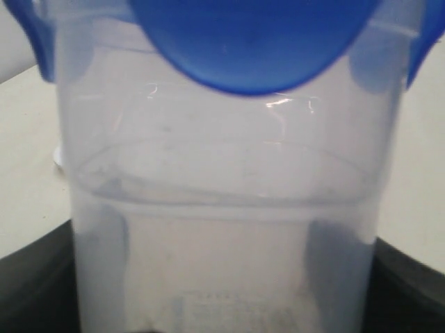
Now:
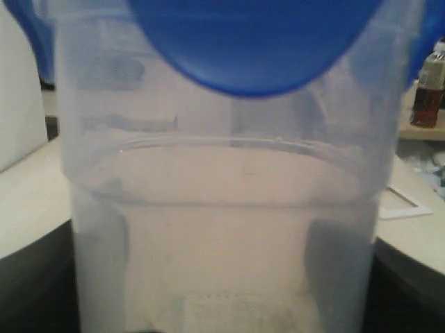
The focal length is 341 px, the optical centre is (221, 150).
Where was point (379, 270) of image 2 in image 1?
on the gripper
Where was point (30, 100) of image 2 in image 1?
out of view
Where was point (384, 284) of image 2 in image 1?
on the gripper
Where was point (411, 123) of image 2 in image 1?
out of view
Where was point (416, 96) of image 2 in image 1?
out of view
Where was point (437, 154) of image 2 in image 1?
out of view
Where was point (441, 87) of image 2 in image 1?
out of view
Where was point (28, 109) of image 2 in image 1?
out of view
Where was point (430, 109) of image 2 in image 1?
out of view
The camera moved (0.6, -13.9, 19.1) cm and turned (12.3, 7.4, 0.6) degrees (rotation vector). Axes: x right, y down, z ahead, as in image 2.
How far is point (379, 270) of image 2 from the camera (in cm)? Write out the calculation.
Same point in image 1: it moves with the camera, so can't triangulate
Depth by eye ~ 8.3 cm
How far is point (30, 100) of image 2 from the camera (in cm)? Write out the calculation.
Same point in image 1: out of view, so can't triangulate
Depth by eye ~ 61.2 cm
